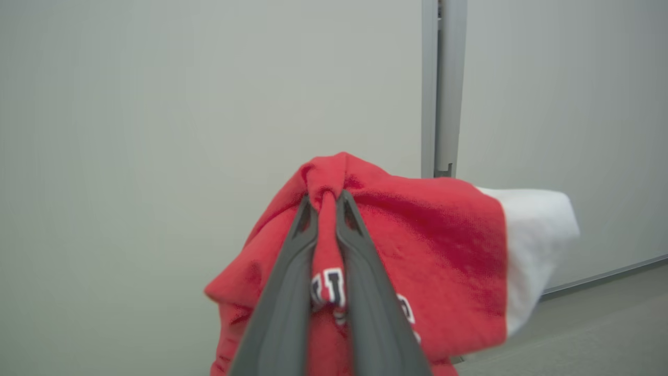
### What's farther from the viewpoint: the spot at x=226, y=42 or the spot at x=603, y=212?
spot at x=603, y=212

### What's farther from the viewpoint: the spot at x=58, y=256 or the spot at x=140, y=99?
spot at x=58, y=256

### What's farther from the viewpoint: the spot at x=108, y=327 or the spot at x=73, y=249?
spot at x=108, y=327

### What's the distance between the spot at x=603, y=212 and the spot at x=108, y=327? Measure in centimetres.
123.3

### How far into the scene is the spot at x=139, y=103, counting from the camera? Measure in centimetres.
37.3

